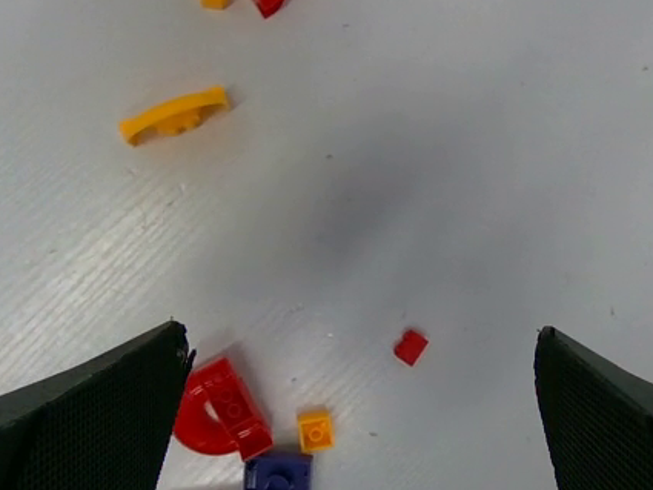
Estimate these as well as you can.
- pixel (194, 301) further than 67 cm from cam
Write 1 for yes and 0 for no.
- 0
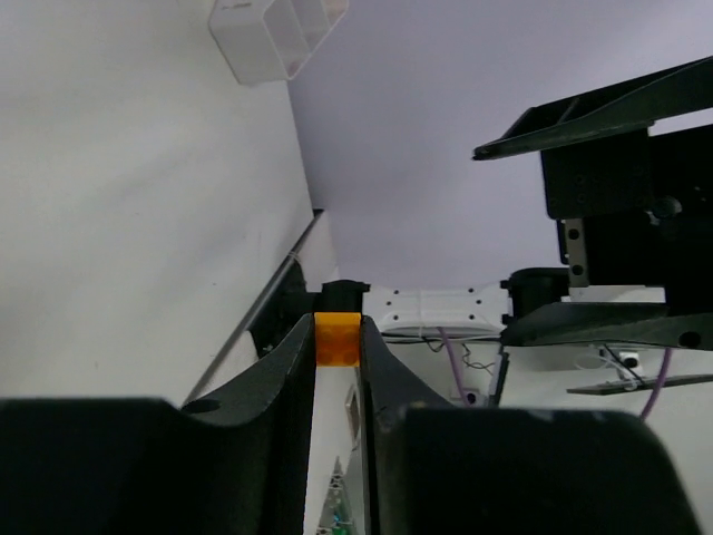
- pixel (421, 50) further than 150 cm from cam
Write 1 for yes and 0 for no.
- 0
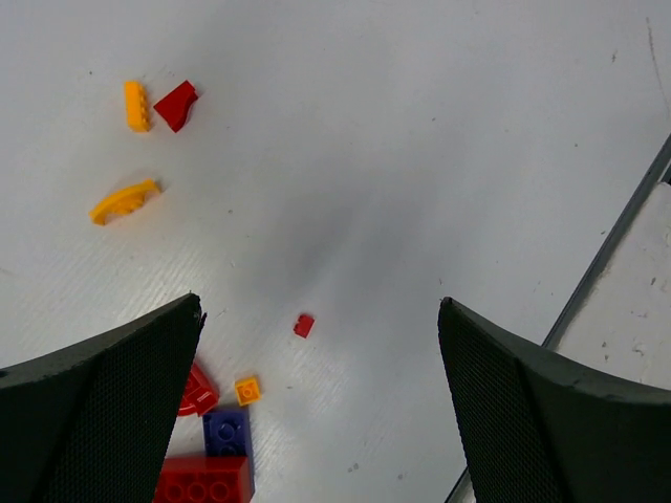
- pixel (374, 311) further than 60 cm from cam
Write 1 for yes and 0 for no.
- 0
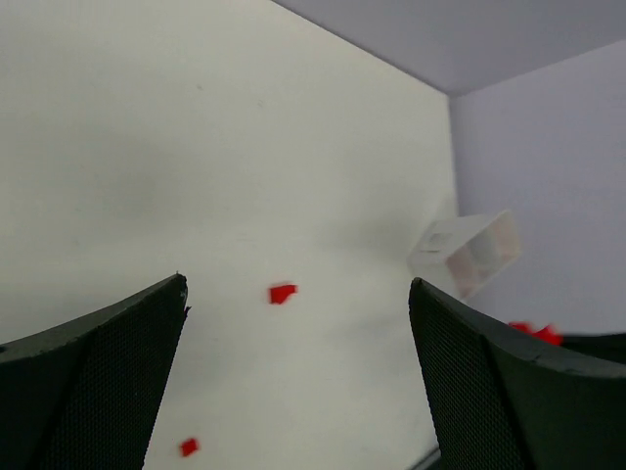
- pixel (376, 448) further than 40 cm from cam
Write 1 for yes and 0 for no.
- 1
